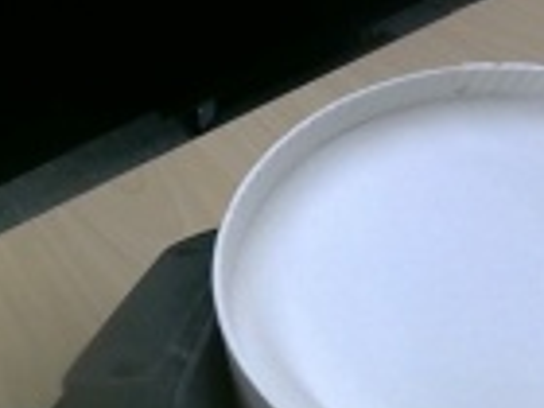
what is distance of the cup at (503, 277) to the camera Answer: 3.2 in.
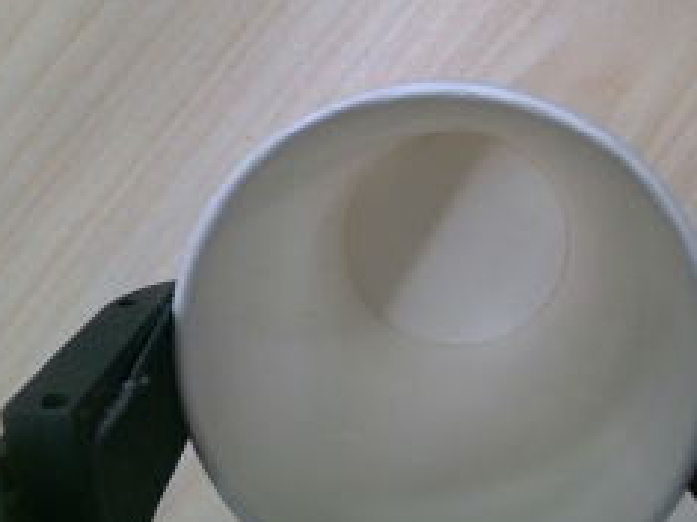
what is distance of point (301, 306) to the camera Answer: 4.3 in.
